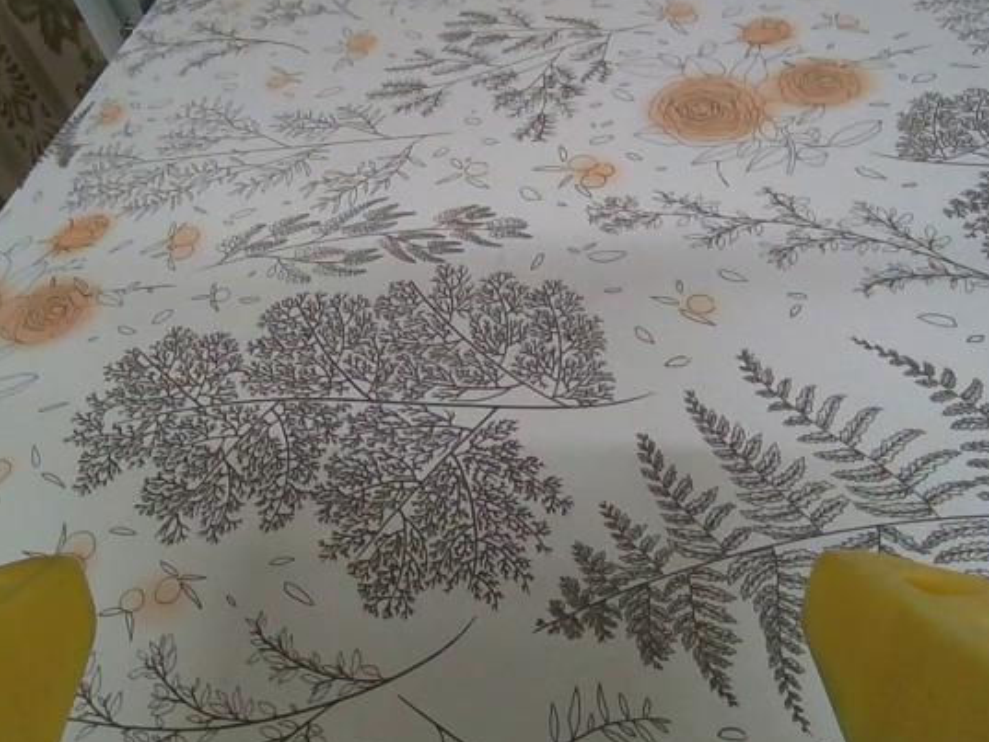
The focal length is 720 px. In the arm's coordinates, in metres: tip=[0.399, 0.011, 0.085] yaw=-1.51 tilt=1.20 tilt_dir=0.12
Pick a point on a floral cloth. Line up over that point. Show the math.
Floral cloth: pixel (453, 324)
Spot straight below the gripper: (497, 723)
Error right in the picture ≈ -0.006 m
Error up in the picture ≈ 0.106 m
Picture right, in the arm's axes = (cos(yaw), sin(yaw)) = (cos(-1.51), sin(-1.51)) = (0.061, -0.998)
Picture up, in the arm's axes = (-sin(yaw), cos(yaw)) = (0.998, 0.061)
Move = error right × picture right + error up × picture up = -0.006 × (0.061, -0.998) + 0.106 × (0.998, 0.061) = (0.105, 0.012) m
New position = tip + move = (0.399, 0.011) + (0.105, 0.012) = (0.504, 0.023) m
Length of the move = √(0.105² + 0.012²) = 0.106 m
Lined up already (within 0.02 m)? 0.106 ≥ 0.02, so no
